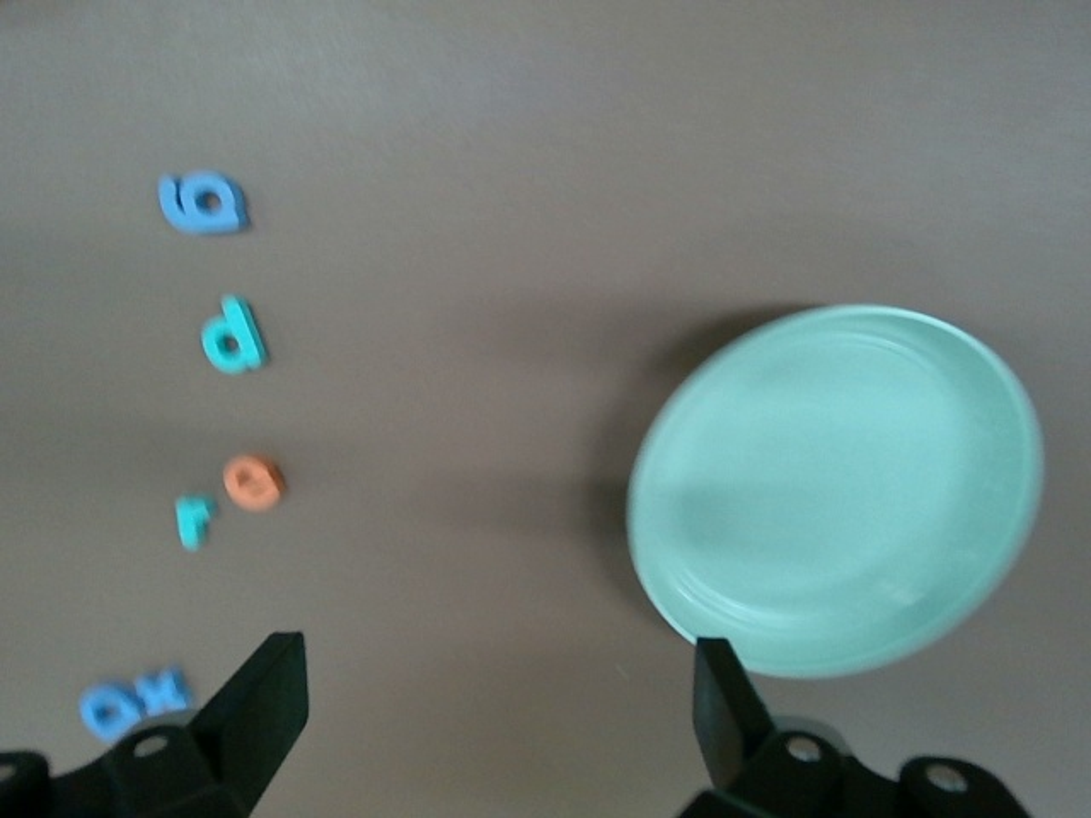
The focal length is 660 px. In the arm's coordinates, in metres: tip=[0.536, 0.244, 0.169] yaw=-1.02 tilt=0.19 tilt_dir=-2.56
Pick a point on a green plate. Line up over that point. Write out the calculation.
Green plate: at (836, 486)
Spot straight below the gripper: (522, 425)
Gap right in the image ≈ 0.160 m
Gap up in the image ≈ -0.034 m
Image right, in the arm's axes = (cos(yaw), sin(yaw)) = (cos(-1.02), sin(-1.02)) = (0.523, -0.852)
Image up, in the arm's axes = (-sin(yaw), cos(yaw)) = (0.852, 0.523)
Move = gap right × image right + gap up × image up = 0.160 × (0.523, -0.852) + (-0.034) × (0.852, 0.523) = (0.055, -0.154) m
New position = tip + move = (0.536, 0.244) + (0.055, -0.154) = (0.591, 0.090) m
Distance to move = √(0.055² + (-0.154)²) = 0.164 m
Already lined up (within 0.02 m)? 0.164 ≥ 0.02, so no
